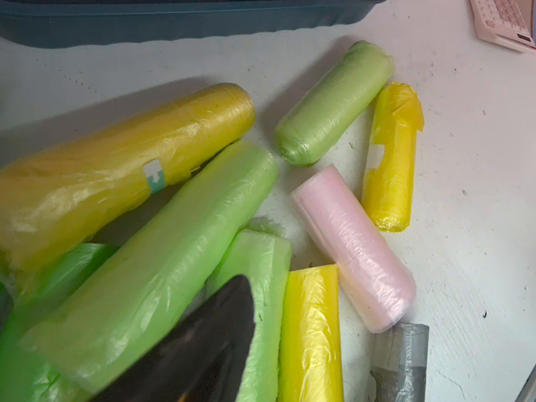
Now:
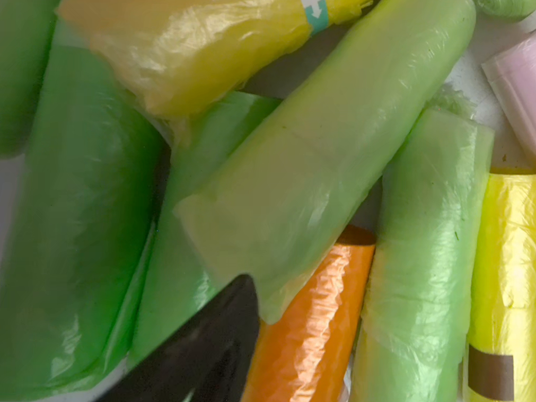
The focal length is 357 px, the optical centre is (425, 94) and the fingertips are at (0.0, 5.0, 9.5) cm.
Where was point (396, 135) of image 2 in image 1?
[216, 253]
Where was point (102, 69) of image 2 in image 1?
out of view
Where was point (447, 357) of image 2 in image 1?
out of view
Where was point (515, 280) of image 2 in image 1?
[310, 346]
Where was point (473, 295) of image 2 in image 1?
[280, 365]
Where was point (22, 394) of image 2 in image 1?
out of view
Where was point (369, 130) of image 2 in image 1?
[194, 252]
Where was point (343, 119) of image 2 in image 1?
[174, 247]
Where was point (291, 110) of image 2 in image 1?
[131, 247]
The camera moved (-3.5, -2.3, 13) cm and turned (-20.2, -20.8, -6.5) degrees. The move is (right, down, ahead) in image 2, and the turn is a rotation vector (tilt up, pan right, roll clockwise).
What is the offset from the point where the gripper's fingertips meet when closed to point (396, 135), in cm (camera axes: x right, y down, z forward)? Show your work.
Match in image 1: (216, 253)
Lens distortion: small, but non-square pixels can throw off triangulation
Depth ≈ 15.8 cm
Right of the camera = (x - centre x) × depth / focal length = (396 - 425) × 15.8 / 357 = -1.3 cm
Down from the camera = (y - centre y) × depth / focal length = (135 - 94) × 15.8 / 357 = 1.8 cm
Offset = (right, down, depth) - fingertips = (-1.3, 1.8, 15.8) - (0.0, 5.0, 9.5) = (-1.3, -3.2, 6.3) cm
Between the fingers? no
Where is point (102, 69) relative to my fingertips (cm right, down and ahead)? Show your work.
Match in image 1: out of view, so can't triangulate
Depth ≈ 13.8 cm
Right of the camera = (x - centre x) × depth / focal length = (102 - 425) × 13.8 / 357 = -12.5 cm
Down from the camera = (y - centre y) × depth / focal length = (69 - 94) × 13.8 / 357 = -1.0 cm
Offset = (right, down, depth) - fingertips = (-12.5, -1.0, 13.8) - (0.0, 5.0, 9.5) = (-12.5, -6.0, 4.3) cm
Between the fingers? no
